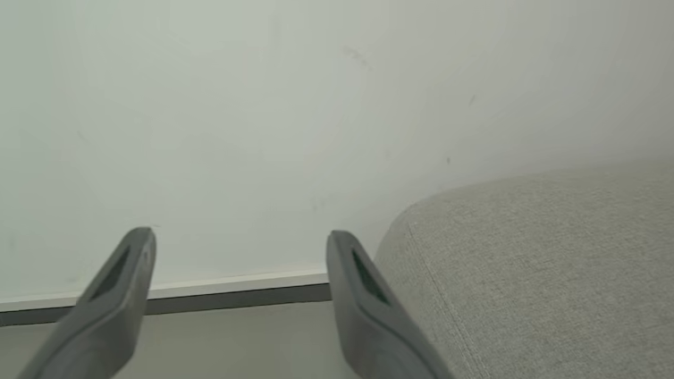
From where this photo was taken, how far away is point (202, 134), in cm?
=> 64.8 cm
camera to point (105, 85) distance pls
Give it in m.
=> 0.594 m
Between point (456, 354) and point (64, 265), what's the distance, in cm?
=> 71.9 cm
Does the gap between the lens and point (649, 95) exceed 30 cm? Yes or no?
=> yes
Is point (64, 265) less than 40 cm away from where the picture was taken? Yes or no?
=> no
